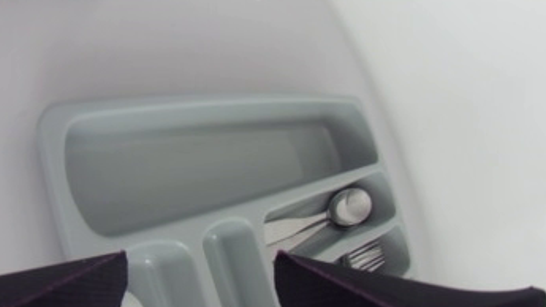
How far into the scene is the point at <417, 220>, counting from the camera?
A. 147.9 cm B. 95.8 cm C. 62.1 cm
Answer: C
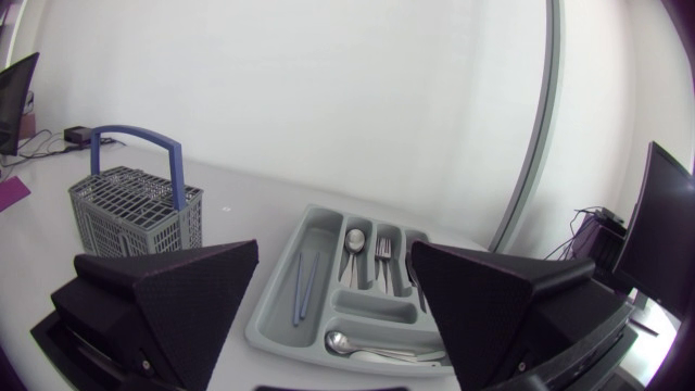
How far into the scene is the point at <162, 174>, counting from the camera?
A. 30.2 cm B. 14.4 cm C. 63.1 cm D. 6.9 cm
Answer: C
